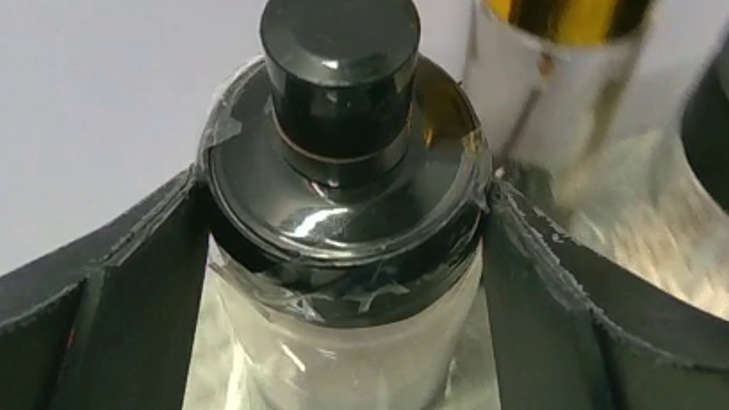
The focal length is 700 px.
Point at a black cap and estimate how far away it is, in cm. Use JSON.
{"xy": [337, 25], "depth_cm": 10.4}
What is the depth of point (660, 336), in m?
0.070
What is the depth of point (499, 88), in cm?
17.4
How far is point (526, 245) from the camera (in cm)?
10.8
